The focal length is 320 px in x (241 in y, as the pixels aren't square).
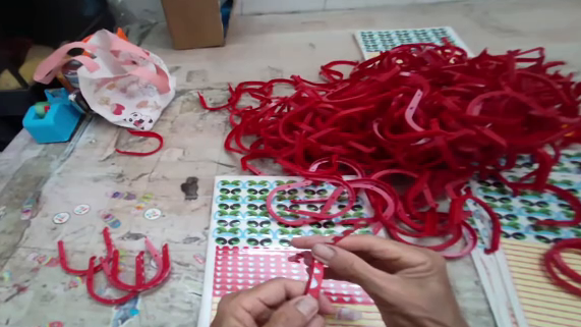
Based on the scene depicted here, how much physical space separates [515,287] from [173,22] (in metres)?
0.921

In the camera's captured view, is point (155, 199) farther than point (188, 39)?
No

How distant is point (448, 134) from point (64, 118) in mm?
622

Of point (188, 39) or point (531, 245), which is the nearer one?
point (531, 245)

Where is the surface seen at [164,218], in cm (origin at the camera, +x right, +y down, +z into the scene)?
(-18.6, 11.0, 44.1)

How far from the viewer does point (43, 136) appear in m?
0.517

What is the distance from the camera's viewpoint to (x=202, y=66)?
2.626 feet

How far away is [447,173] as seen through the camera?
496mm

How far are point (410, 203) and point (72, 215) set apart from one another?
1.589ft

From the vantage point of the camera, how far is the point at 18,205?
0.427 m

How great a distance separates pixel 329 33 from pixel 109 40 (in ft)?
1.970

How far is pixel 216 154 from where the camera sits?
55.8cm

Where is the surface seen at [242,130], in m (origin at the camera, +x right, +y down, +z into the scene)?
(-0.089, -0.079, 0.573)

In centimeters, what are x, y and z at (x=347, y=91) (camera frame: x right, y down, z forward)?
(7.6, -14.1, 52.8)

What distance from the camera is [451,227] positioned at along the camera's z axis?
1.489 feet

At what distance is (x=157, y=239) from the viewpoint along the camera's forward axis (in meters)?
0.414

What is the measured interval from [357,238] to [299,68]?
2.150 feet

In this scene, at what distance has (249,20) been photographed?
103.9 centimetres

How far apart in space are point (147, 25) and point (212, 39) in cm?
35.4

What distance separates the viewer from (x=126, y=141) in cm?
56.3
